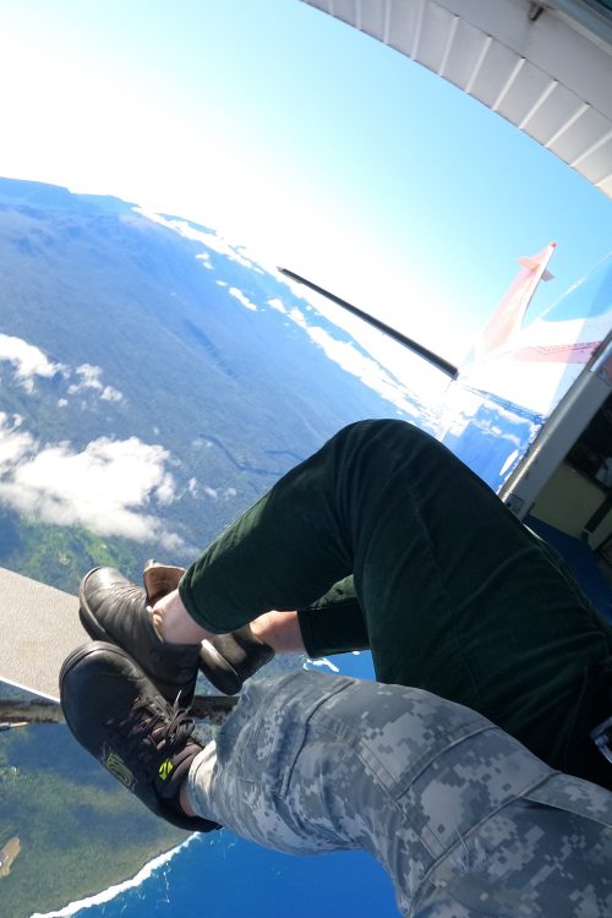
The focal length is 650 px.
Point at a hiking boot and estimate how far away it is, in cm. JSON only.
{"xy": [131, 727], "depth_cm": 81.8}
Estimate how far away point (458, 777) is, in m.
0.45
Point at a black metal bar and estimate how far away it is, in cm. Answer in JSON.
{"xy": [380, 326], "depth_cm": 329.9}
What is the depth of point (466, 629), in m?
0.57
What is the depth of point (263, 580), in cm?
68.7
